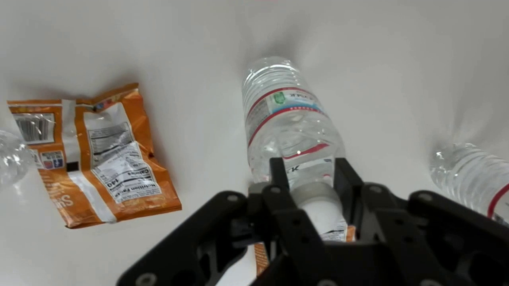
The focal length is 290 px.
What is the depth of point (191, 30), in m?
0.296
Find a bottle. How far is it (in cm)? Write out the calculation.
Pixel: (292, 133)
Endpoints: (247, 149), (342, 140)
Span in pixels = √((342 - 247)² + (149 - 140)²) = 95 px
Real span ≈ 6.1 cm
Depth = focal length × real span / span in pixels = 290 × 6.1 / 95 = 18.6 cm
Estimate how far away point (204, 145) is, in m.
0.342
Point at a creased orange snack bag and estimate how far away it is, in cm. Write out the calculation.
Pixel: (106, 180)
Endpoints: (75, 100), (118, 220)
Span in pixels = √((118 - 75)² + (220 - 100)²) = 127 px
Real span ≈ 14.5 cm
Depth = focal length × real span / span in pixels = 290 × 14.5 / 127 = 33.1 cm
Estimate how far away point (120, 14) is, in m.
0.287
